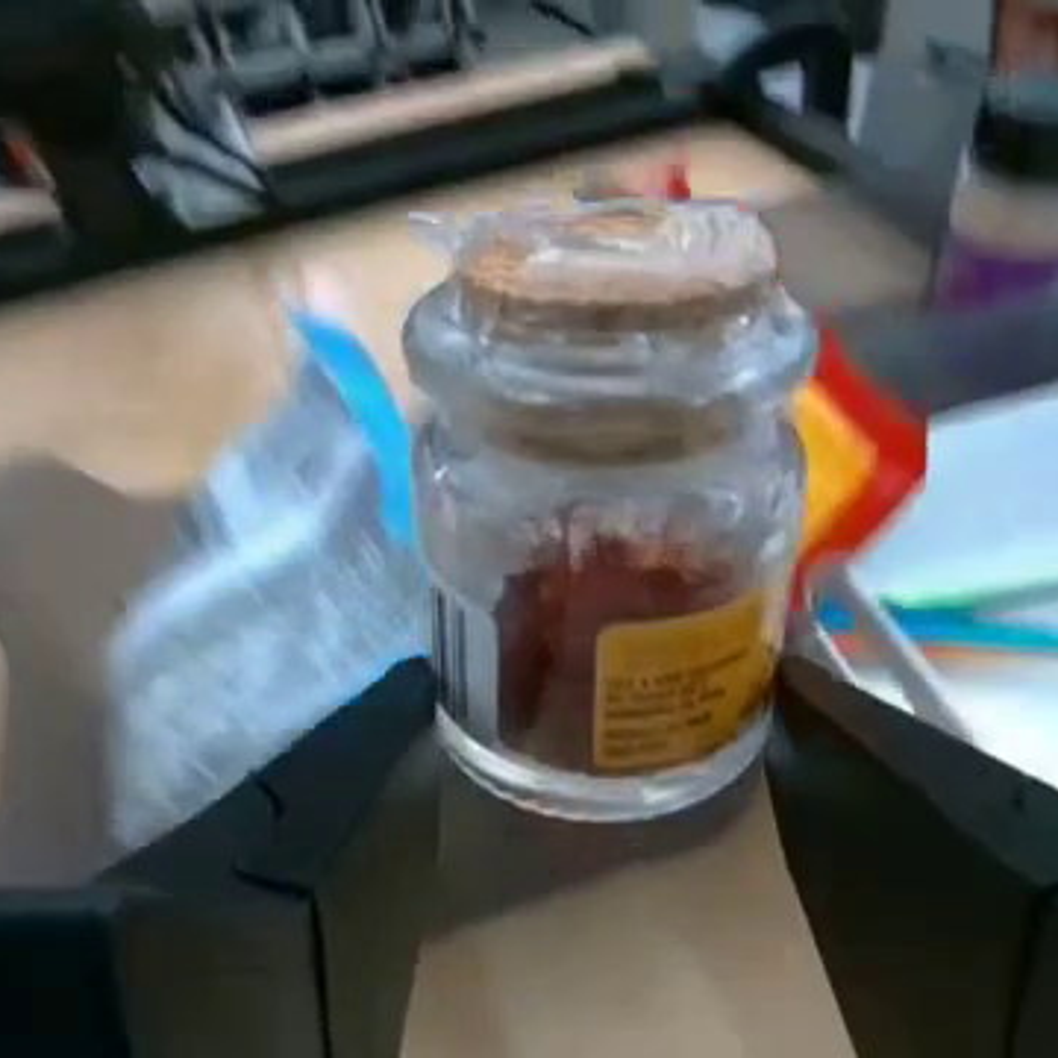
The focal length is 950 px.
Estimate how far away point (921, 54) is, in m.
2.94
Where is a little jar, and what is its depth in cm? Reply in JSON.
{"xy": [598, 501], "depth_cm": 7.5}
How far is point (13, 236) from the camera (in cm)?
52.7
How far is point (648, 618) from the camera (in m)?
0.08
